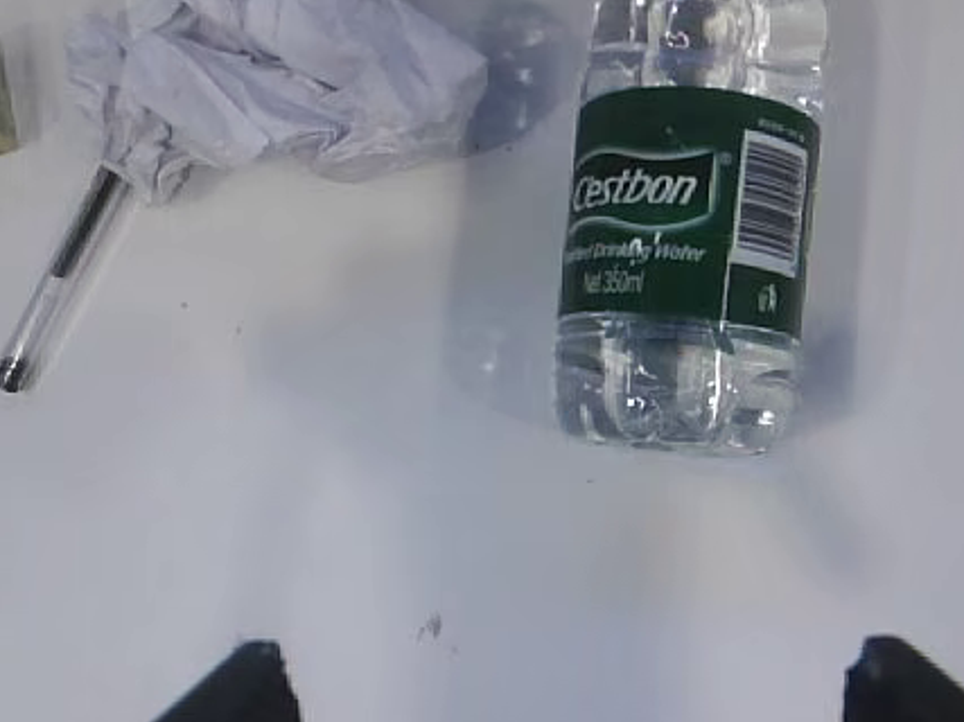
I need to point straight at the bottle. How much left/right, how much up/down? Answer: right by 3.4 cm; up by 2.8 cm
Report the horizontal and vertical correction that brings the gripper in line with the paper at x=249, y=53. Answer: left by 7.9 cm; up by 4.4 cm
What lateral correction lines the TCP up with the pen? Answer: left by 15.3 cm
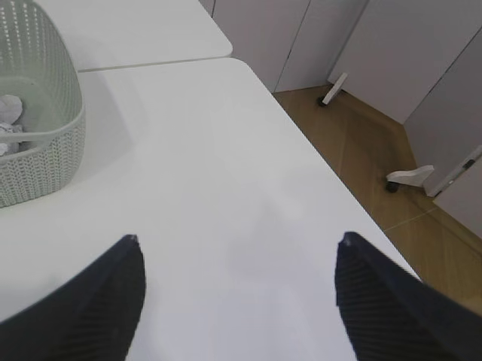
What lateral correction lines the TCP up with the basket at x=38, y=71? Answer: left by 22.5 cm
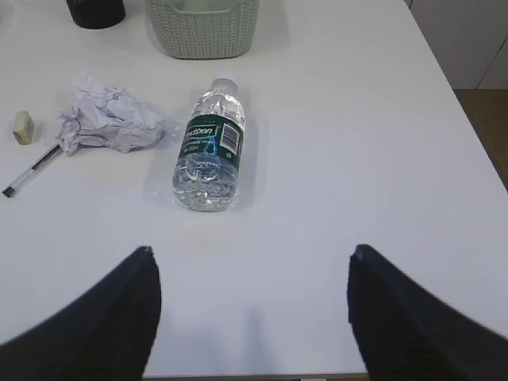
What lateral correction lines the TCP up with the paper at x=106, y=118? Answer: left by 14.3 cm
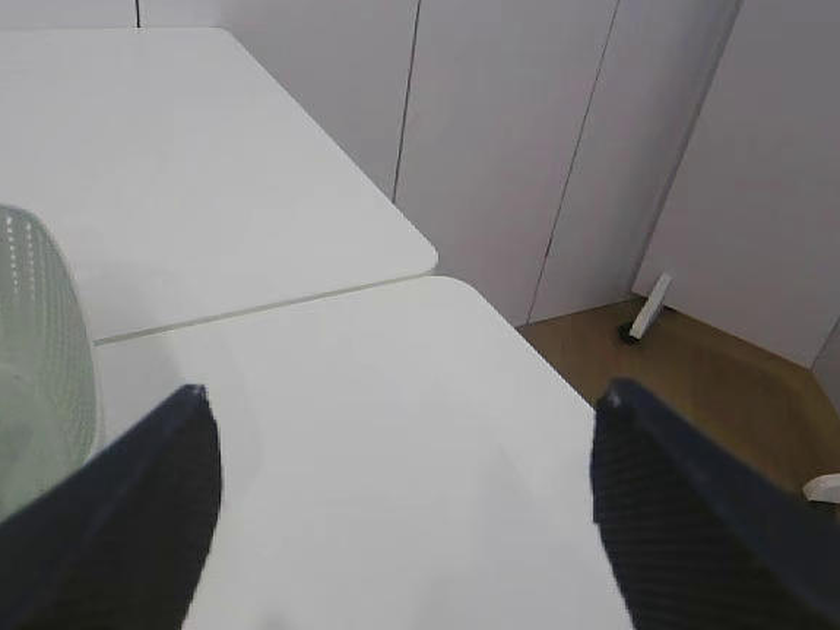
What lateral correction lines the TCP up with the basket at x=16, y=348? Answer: left by 20.7 cm
